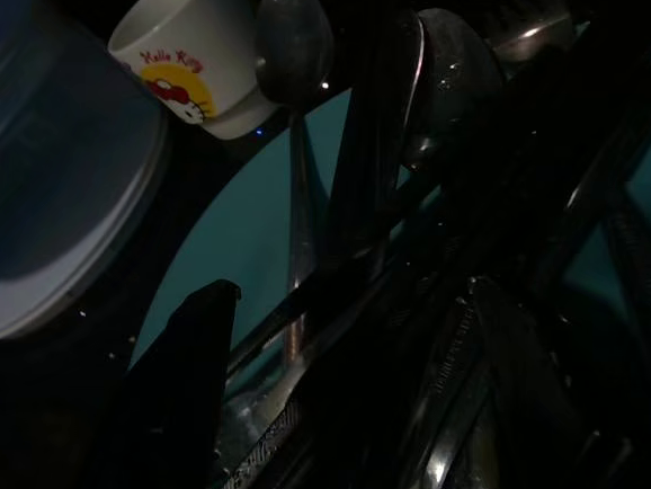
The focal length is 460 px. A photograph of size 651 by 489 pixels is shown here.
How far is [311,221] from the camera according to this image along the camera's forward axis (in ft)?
0.524

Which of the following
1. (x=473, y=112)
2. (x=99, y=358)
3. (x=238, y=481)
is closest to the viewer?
(x=238, y=481)

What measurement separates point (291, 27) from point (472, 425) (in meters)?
0.175

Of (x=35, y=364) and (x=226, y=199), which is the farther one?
(x=35, y=364)

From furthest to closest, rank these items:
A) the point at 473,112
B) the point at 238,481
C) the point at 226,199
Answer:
the point at 226,199 > the point at 473,112 > the point at 238,481

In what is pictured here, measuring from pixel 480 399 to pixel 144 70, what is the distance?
8.76 inches

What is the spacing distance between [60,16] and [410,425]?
29.9 cm

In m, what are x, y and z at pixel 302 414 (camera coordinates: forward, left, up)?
(0.103, 0.005, -0.038)

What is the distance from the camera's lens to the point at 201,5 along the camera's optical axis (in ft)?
0.694

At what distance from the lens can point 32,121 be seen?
24.2 cm

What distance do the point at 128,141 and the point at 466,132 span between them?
234 mm

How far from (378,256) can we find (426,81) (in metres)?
0.061

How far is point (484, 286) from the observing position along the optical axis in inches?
3.98

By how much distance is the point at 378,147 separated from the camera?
143mm

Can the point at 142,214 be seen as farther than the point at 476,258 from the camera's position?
Yes

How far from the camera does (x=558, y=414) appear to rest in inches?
2.82

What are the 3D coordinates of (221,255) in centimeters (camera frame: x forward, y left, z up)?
(18.3, 4.2, -0.4)

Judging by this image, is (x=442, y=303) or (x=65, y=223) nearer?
(x=442, y=303)

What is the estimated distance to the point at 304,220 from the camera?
161 mm

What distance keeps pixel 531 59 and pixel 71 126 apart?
24.7 cm

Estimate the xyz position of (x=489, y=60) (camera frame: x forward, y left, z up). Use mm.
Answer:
(143, -51, 58)

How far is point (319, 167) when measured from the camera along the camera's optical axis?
170mm

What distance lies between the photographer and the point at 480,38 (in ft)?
0.479
